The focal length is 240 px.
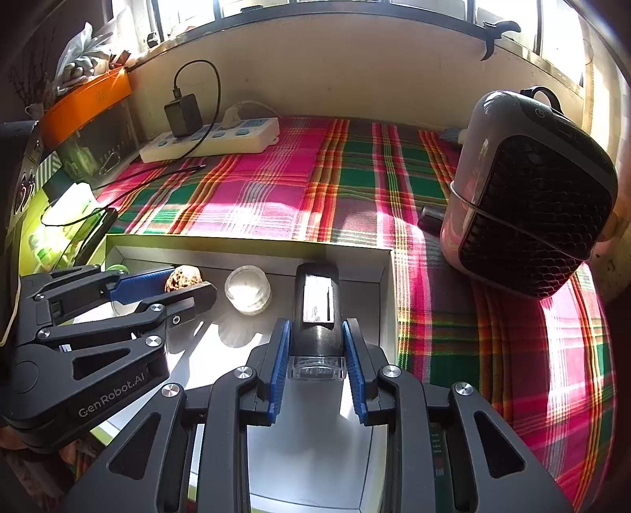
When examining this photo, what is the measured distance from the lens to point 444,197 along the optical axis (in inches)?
8.53

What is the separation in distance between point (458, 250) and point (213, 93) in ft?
1.52

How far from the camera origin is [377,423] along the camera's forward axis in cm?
6.5

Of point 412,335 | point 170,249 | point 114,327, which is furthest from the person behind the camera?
point 170,249

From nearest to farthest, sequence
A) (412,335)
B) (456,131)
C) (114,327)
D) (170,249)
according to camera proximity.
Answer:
(114,327), (412,335), (170,249), (456,131)

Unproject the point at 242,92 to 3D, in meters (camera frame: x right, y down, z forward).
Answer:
(-0.127, -0.307, 0.339)

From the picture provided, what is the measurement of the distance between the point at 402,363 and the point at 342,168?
208mm

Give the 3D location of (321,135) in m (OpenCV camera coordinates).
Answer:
(0.011, -0.183, 0.311)

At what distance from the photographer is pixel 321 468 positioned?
92mm

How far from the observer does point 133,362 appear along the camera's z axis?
0.06m

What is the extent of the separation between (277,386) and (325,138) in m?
0.32

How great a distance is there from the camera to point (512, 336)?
0.12 meters

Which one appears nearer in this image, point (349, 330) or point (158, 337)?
point (158, 337)

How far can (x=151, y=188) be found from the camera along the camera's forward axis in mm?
268

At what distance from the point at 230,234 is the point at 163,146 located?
0.27 m

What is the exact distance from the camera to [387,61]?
0.853ft

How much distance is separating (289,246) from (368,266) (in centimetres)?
4.9

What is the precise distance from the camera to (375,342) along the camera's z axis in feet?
0.44

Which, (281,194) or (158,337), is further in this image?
(281,194)

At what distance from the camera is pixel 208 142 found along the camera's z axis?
28.5 cm

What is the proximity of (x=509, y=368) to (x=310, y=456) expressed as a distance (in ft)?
0.45

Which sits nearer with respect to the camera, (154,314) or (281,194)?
(154,314)

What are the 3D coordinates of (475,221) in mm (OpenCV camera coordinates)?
(95, -25, 118)
